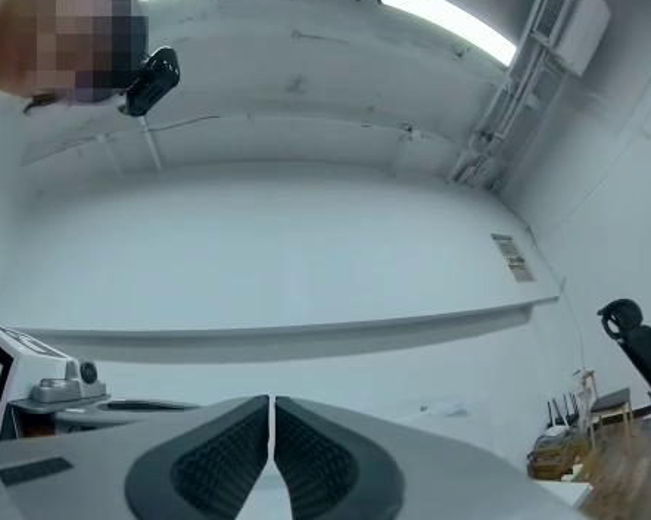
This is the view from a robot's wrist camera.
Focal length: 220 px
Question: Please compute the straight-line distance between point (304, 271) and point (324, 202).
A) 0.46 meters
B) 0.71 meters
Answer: B

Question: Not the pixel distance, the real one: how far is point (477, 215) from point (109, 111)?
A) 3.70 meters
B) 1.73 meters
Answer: A

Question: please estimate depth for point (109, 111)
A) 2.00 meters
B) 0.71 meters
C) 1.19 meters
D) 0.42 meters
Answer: C

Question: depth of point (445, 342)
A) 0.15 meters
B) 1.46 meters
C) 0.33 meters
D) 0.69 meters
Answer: B

